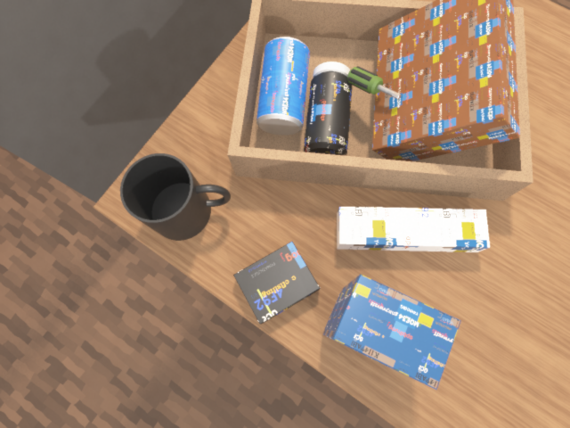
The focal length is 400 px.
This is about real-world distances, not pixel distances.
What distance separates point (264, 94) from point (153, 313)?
0.873m

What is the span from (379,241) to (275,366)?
76.1cm

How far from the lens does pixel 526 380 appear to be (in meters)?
0.498

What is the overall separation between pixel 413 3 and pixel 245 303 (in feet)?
1.576

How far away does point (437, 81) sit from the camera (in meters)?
0.491

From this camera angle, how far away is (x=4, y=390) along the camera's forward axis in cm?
114.8

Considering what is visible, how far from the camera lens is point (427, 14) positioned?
531 mm

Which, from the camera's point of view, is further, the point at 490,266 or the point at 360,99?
the point at 360,99

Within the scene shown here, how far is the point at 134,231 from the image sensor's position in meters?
0.566

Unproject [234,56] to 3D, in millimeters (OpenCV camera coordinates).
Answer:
(-80, -251, 637)

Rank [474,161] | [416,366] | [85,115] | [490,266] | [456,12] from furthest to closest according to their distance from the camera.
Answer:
[85,115] > [474,161] > [490,266] > [456,12] > [416,366]

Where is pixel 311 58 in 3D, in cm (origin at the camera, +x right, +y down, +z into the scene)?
(4.1, -24.5, 62.8)

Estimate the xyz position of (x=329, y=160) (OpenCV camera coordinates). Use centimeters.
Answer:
(5.6, -6.7, 50.4)

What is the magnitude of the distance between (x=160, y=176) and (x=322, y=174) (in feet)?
0.722

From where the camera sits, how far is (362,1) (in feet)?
1.861

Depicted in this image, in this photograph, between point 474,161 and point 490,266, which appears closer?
point 490,266

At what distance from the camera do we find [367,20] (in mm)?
594

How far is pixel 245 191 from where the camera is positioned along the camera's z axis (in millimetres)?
576

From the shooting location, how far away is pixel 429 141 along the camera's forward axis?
0.494 meters

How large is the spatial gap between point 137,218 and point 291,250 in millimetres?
194

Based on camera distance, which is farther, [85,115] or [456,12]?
[85,115]

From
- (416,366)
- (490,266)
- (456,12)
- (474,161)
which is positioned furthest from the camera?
(474,161)

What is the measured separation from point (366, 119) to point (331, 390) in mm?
824
